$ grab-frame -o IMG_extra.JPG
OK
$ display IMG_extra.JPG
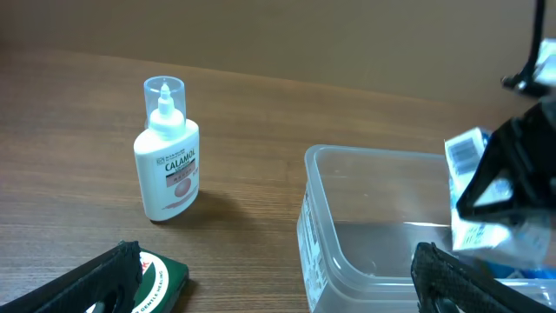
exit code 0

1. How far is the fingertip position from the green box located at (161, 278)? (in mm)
Around 156 mm.
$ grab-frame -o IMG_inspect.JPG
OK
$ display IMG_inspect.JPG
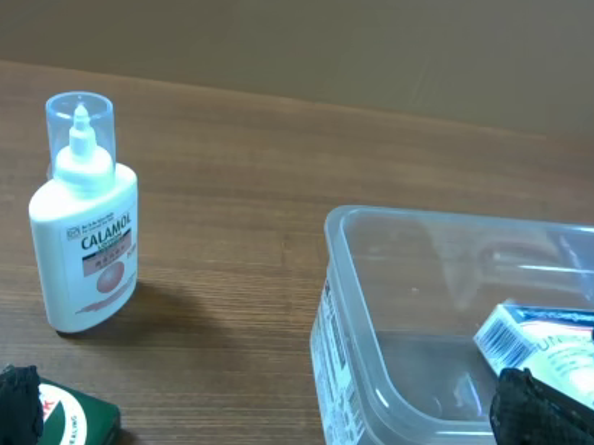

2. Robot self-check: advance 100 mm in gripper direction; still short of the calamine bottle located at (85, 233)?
Yes.
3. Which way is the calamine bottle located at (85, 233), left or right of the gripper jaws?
Left.
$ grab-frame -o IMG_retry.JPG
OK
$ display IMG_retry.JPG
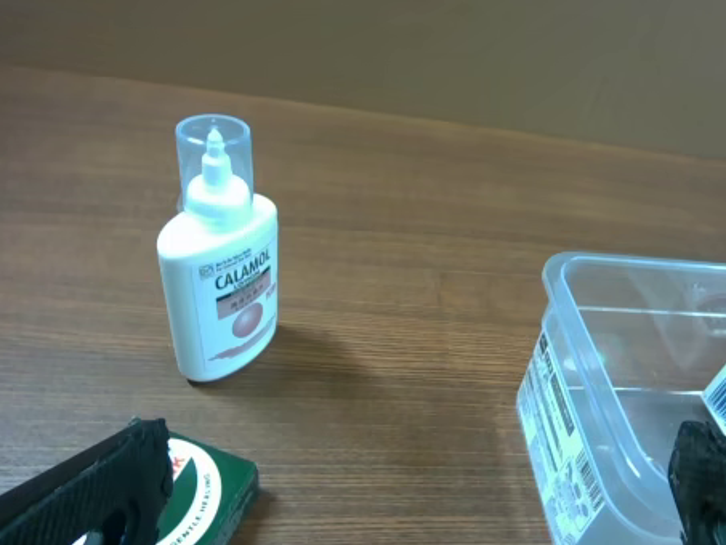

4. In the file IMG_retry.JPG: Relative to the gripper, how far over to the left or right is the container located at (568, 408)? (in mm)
61 mm to the right.
